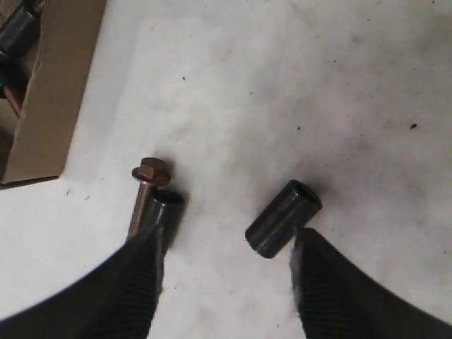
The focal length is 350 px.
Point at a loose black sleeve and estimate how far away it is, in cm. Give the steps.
Position in the image: (284, 219)
Endpoints: (255, 250), (310, 189)
Size in the image = √((310 − 255)² + (250 − 189)²) = 82 px
Real size ≈ 3.7 cm
Depth = focal length × real size ÷ size in the image = 350 × 3.7 ÷ 82 = 15.8 cm
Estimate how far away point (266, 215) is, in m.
0.15
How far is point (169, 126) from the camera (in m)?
0.19
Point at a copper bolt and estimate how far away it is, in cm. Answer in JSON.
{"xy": [145, 189], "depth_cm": 18.0}
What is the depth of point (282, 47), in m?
0.16
